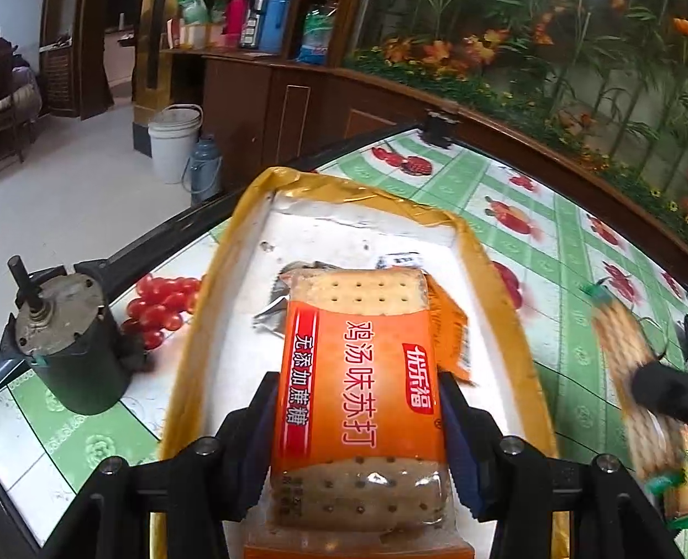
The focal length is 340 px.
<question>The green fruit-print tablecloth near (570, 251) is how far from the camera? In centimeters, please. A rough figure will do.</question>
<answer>Estimated at 40 cm.</answer>
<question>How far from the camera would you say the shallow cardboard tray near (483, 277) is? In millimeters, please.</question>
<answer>257 mm.</answer>
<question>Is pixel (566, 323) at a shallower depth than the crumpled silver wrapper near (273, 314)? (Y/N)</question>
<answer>N</answer>
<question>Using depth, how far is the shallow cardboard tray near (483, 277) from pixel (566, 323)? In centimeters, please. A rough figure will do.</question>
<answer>Roughly 12 cm.</answer>
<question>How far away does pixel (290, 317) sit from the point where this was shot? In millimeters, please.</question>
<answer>Close to 128 mm.</answer>
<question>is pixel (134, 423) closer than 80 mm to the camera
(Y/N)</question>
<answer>N</answer>
